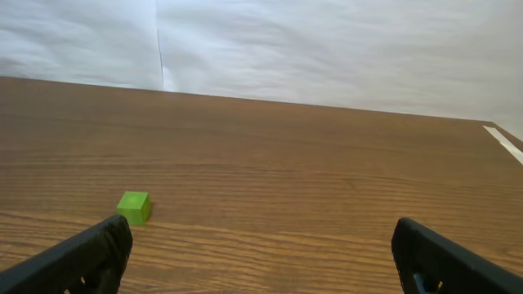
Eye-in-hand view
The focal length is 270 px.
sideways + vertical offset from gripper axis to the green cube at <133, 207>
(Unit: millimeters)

Move the gripper 144 millimeters left and 123 millimeters down.

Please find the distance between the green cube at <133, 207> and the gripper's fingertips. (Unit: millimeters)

About 244 millimeters from the green cube at <133, 207>.

